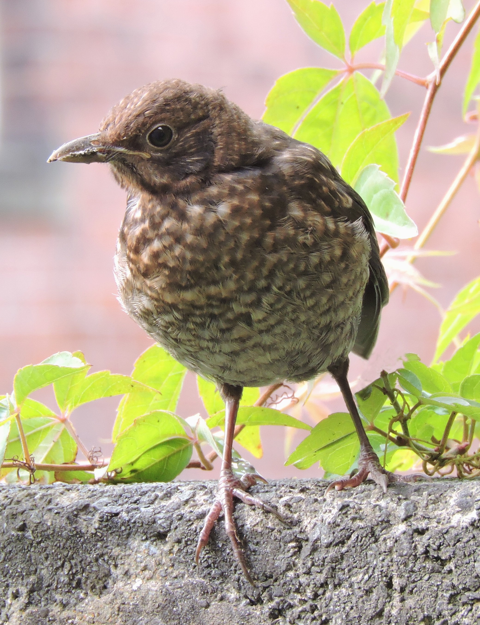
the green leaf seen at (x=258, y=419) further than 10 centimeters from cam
yes

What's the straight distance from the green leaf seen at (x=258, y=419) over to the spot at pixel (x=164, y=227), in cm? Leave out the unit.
7

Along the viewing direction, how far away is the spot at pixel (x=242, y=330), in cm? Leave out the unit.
30

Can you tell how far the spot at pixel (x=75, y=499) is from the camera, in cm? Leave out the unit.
28

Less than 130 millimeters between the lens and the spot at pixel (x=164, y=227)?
no

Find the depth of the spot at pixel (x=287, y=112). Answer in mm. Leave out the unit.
354

